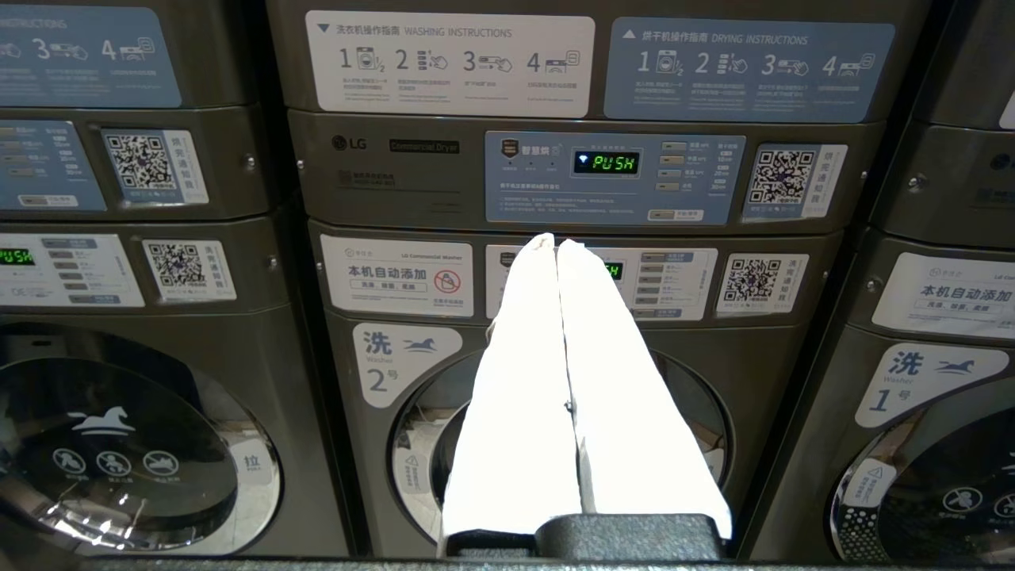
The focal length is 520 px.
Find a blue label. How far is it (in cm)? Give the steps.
Position in the image: (699, 70)
Opposite edges: (608, 67), (879, 75)
Apparent span = √((879 − 608)² + (75 − 67)²) = 271 px
True span ≈ 27.8 cm
Depth = focal length × true span ÷ apparent span = 520 × 27.8 ÷ 271 = 53.3 cm
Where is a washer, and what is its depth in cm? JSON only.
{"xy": [890, 490], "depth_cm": 78.9}
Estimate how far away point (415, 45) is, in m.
0.508
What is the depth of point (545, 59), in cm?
51.1
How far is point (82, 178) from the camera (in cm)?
58.8
